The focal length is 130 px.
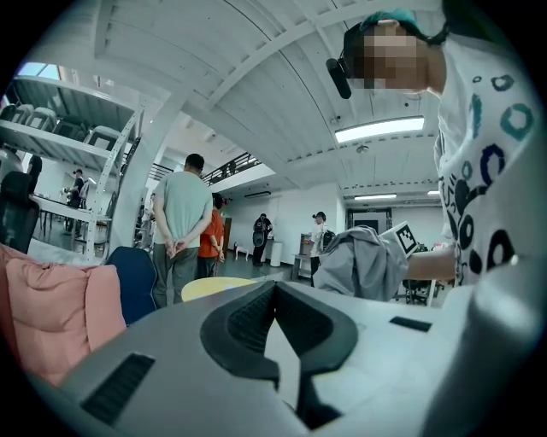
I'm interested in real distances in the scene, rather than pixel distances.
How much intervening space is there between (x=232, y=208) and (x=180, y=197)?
4838mm

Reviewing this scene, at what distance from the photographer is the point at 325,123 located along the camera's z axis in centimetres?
166.5

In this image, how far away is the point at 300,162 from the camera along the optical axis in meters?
2.63

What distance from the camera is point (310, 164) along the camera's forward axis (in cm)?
252.1

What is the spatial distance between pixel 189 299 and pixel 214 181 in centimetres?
600.8

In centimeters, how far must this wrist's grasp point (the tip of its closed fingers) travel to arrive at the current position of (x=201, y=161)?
139.1

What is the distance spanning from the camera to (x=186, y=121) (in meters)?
4.95

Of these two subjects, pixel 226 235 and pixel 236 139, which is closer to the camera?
pixel 236 139

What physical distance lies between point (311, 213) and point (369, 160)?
1.99m

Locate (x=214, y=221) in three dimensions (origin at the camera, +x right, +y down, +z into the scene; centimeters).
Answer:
(-68.6, 4.3, 142.6)

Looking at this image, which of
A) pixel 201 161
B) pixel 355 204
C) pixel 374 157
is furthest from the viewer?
pixel 355 204

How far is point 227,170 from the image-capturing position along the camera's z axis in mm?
5064

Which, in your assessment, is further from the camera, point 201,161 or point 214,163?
point 214,163

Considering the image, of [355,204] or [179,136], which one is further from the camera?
[179,136]

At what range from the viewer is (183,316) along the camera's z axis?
56mm

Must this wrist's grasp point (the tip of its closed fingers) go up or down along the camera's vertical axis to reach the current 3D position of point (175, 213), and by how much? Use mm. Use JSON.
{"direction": "up", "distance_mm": 86}

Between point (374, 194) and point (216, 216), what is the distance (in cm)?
405.5

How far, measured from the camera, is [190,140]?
550.6 cm

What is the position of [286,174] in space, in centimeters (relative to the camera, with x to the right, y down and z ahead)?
(31.8, -105.5, 302.2)

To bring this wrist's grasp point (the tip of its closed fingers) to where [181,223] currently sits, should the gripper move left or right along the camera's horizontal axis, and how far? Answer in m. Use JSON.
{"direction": "left", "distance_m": 0.755}

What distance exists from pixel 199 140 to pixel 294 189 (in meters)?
6.14

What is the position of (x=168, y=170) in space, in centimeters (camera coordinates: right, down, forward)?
(-514.5, -234.4, 507.5)

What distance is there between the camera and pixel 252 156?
13.572 ft

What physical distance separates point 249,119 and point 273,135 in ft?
1.69

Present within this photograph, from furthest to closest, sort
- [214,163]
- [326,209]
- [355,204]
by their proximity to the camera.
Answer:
[214,163] > [355,204] > [326,209]

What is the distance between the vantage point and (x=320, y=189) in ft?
11.60

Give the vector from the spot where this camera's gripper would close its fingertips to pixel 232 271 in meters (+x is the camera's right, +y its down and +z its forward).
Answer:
(-0.889, 1.096, 2.428)
